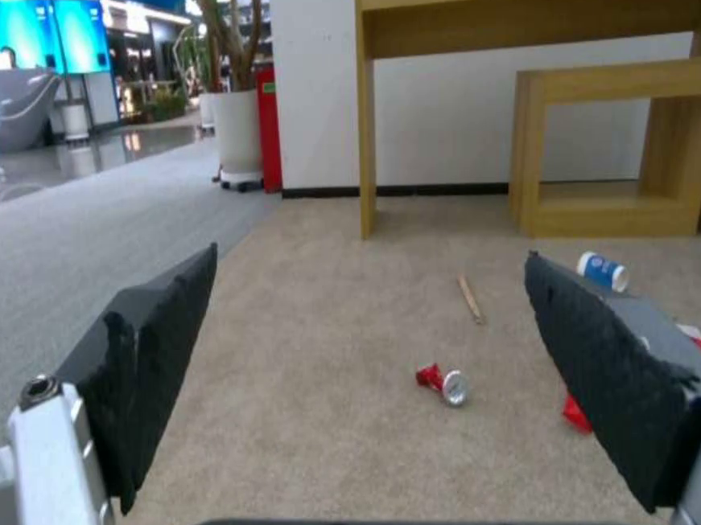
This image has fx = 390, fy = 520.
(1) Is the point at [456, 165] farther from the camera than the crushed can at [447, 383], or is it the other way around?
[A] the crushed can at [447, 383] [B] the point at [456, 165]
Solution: B
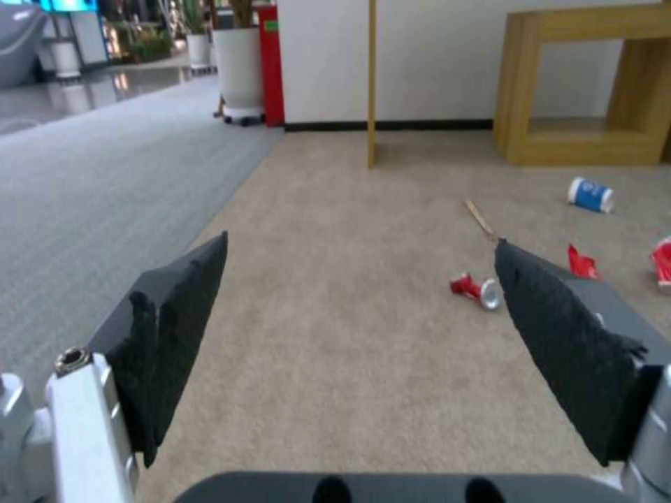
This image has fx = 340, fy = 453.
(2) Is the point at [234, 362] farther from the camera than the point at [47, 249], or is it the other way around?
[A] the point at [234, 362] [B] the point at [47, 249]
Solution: B
